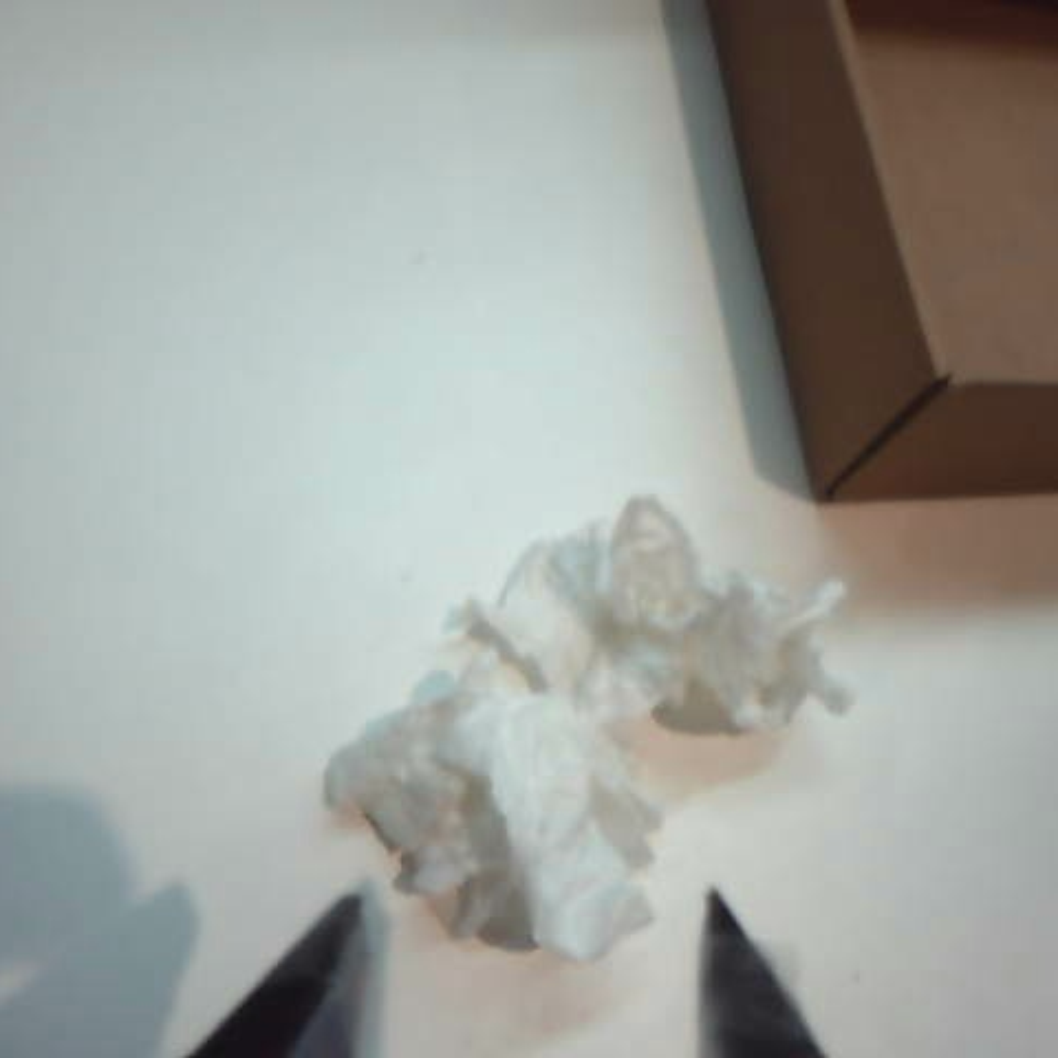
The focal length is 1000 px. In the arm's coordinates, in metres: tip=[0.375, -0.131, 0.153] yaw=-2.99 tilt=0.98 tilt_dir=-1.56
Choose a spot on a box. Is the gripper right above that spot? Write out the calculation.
Box: at (1037, 214)
Going straight down, the gripper lands at: (449, 978)
Offset right in the image ≈ 0.161 m
Offset up in the image ≈ 0.227 m
Image right, in the arm's axes = (cos(yaw), sin(yaw)) = (cos(-2.99), sin(-2.99)) = (-0.989, -0.151)
Image up, in the arm's axes = (-sin(yaw), cos(yaw)) = (0.151, -0.989)
Move = offset right * image right + offset up * image up = 0.161 * (-0.989, -0.151) + 0.227 * (0.151, -0.989) = (-0.125, -0.249) m
Target = tip + move = (0.375, -0.131) + (-0.125, -0.249) = (0.250, -0.380) m
Length of the move = sqrt((-0.125)^2 + (-0.249)^2) = 0.279 m
Lined up (within 0.02 m)? 0.279 >= 0.02, so no
